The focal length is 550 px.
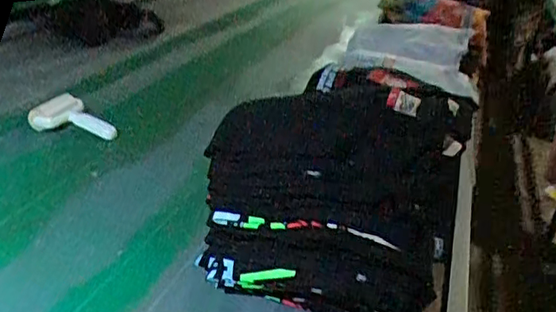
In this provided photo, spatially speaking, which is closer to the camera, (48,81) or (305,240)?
(305,240)

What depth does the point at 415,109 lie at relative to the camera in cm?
67.5

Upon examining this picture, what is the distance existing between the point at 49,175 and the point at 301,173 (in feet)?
2.14

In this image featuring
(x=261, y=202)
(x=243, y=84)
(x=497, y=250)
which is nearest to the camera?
(x=261, y=202)

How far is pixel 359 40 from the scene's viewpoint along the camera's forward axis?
115.5cm

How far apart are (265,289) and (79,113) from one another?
558 millimetres

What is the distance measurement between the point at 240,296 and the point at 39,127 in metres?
0.56

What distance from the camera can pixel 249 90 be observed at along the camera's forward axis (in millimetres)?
1325

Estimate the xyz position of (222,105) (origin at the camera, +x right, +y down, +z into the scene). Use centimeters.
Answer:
(-14.2, -12.8, 141.9)

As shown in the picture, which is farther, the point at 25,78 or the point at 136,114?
the point at 136,114

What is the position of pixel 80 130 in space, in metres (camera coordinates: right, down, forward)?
(-0.379, -0.049, 1.063)

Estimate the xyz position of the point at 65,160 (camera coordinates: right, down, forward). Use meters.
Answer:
(-0.413, 0.009, 1.076)

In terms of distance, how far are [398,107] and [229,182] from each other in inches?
8.93

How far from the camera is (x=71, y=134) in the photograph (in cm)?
106.6

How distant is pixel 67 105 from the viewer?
105.7 cm

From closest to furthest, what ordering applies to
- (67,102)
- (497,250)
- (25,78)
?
1. (67,102)
2. (25,78)
3. (497,250)

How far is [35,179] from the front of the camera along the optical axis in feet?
3.62

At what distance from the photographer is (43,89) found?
1228 millimetres

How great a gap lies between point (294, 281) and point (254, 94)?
72.4 cm

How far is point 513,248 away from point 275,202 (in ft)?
7.60

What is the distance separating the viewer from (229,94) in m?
1.38

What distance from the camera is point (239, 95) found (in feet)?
4.49

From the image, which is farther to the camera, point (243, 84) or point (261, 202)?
point (243, 84)
